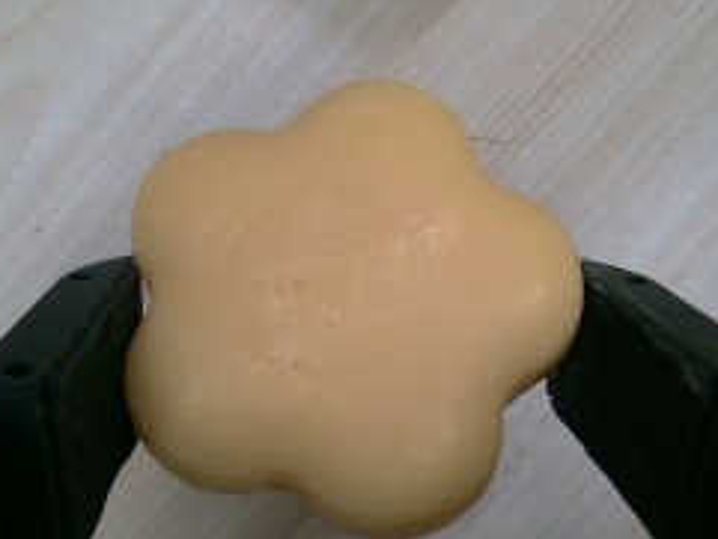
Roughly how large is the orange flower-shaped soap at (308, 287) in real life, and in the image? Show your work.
Actual span ≈ 5.6 cm
Endpoints: (136, 235), (555, 362)
Span in the image = √((555 - 136)² + (362 - 235)²) = 438 px
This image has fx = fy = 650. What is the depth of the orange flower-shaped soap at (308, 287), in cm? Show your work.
Distance from the camera = focal length · actual span / span in the image = 650 · 5.6 / 438 = 8.3 cm
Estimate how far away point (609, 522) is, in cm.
14.5
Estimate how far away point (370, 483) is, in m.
0.07
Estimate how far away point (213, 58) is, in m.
0.15
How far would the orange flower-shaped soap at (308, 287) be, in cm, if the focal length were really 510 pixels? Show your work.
Distance from the camera = focal length · actual span / span in the image = 510 · 5.6 / 438 = 6.5 cm
